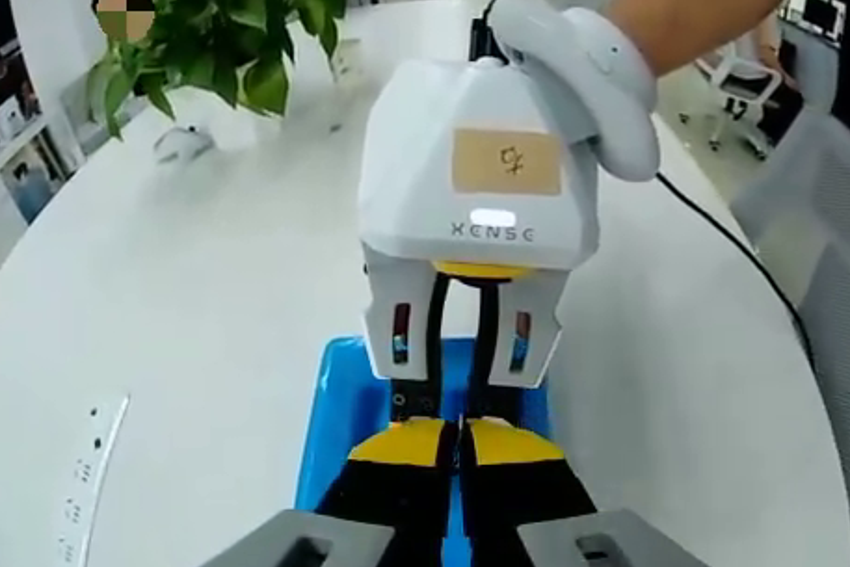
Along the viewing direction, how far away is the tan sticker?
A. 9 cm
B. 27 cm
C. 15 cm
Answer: A
